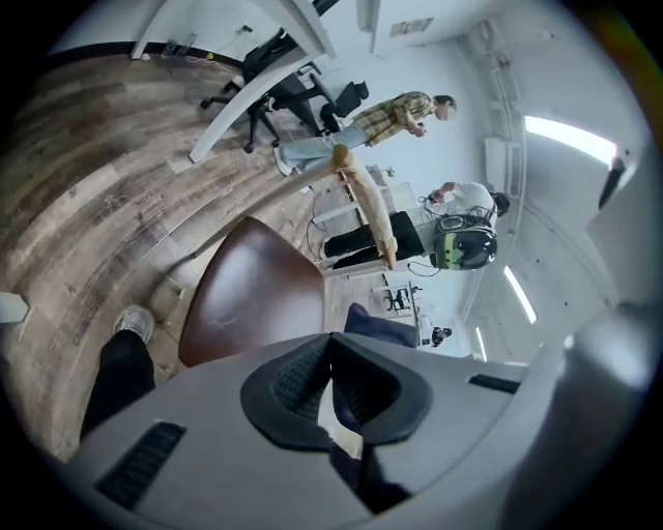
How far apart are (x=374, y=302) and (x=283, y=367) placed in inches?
122.39

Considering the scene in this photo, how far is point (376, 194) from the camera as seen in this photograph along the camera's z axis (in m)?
0.329

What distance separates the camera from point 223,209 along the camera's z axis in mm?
659

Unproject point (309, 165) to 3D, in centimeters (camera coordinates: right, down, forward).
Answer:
(-18.9, -91.7, 132.6)

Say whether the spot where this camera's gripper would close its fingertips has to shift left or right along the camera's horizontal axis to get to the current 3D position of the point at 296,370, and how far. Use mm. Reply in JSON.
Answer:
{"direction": "left", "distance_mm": 26}

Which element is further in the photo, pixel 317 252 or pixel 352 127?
pixel 317 252

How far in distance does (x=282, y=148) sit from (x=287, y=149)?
0.153 ft

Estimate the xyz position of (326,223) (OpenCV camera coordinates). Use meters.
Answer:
(-0.029, -0.449, 1.743)

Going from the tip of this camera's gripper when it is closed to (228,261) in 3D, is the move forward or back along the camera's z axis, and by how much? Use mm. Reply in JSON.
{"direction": "forward", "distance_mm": 151}

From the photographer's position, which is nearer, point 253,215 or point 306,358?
point 306,358

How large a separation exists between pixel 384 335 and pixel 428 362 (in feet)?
0.336

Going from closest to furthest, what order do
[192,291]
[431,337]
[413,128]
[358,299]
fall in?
[192,291] → [413,128] → [358,299] → [431,337]

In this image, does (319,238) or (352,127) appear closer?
(352,127)

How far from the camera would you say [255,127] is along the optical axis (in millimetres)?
790

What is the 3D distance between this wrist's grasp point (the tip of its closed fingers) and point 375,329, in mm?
71

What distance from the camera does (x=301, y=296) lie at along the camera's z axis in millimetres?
428

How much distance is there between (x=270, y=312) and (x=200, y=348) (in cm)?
15.8

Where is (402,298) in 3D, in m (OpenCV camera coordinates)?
(1.746, 0.866, 3.498)

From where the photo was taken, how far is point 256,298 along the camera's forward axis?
298 mm

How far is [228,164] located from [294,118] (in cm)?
164.1

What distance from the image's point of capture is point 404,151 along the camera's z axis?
219.2 cm

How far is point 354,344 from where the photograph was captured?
90 millimetres

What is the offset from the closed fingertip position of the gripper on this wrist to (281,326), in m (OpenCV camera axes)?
(-0.119, 0.095, 0.228)

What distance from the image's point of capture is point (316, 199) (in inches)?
64.09

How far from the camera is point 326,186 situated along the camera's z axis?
200.1 cm

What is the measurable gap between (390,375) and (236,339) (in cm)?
27.8

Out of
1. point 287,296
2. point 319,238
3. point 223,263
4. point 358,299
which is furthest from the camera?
point 358,299
